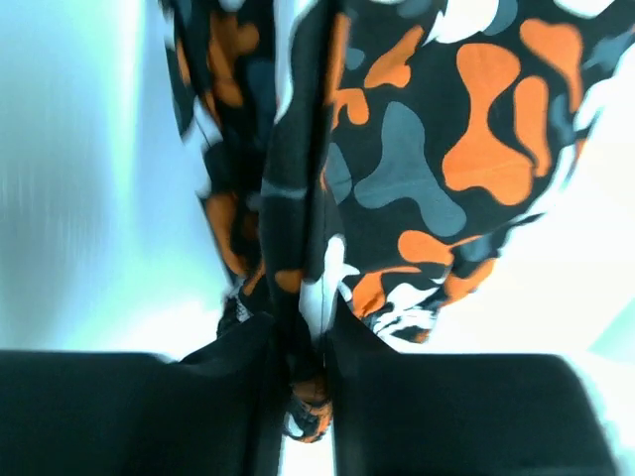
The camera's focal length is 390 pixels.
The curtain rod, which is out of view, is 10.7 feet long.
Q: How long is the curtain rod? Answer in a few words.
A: 10.7 feet
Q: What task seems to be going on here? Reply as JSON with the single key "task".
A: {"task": "gripping and handling a piece of patterned fabric"}
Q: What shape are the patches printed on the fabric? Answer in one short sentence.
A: They are rounded, irregular blobs with smooth, curving edges.
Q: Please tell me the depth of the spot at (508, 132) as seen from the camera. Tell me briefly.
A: Estimated at 20.6 centimeters.
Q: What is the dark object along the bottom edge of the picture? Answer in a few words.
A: The gripper's fingers
